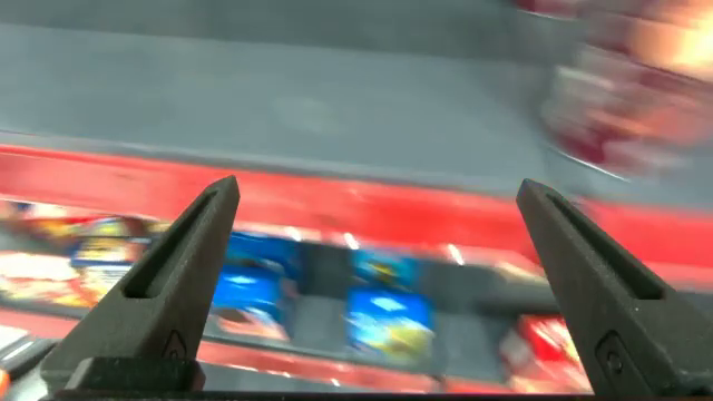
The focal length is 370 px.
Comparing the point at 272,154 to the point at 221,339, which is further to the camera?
the point at 221,339

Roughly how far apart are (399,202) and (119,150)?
7.21 inches

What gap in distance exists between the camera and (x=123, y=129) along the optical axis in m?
0.24

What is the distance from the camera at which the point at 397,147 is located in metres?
0.24

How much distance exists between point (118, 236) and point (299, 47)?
0.37 m

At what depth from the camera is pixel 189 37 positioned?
1.011 ft

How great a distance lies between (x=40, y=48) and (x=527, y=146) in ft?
1.29

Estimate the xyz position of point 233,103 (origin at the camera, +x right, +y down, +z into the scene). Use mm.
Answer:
(-87, -69, 261)

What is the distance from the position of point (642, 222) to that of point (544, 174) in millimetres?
61

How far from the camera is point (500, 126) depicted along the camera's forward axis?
0.25 m

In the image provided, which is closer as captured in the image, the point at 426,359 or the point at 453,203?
the point at 453,203

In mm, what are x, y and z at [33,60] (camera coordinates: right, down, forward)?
(-261, -113, 293)

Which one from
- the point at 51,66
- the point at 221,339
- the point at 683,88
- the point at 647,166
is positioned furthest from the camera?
the point at 221,339

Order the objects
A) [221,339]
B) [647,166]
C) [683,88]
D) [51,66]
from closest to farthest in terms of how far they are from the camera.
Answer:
[683,88]
[647,166]
[51,66]
[221,339]

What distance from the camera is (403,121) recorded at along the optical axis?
0.819ft

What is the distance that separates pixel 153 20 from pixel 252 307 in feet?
1.11

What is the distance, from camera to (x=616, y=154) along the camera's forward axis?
0.22m

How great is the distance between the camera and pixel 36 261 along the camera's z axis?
0.51 metres

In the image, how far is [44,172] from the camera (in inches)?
9.55

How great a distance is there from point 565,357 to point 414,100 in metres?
0.41

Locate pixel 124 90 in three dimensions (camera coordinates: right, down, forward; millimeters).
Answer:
(-172, -81, 269)

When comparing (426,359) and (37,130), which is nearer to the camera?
(37,130)

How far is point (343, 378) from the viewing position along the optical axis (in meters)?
0.54
